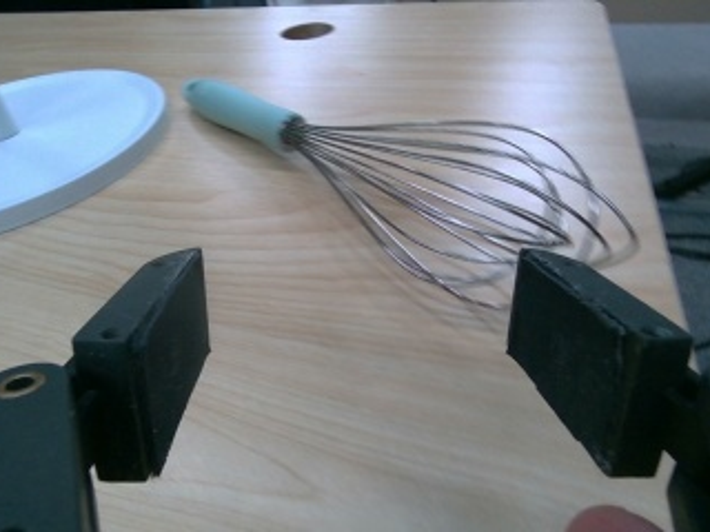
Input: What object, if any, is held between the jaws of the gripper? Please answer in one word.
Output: Nothing
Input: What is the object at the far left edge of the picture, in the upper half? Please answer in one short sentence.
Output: It is a round, flat, pale object with a raised part near its centre.
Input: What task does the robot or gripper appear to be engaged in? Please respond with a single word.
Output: Grasping
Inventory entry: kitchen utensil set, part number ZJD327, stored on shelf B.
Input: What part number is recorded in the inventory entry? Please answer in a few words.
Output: Part number ZJD327
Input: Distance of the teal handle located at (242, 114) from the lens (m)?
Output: ~0.272 metres
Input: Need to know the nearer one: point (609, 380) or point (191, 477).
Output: point (609, 380)
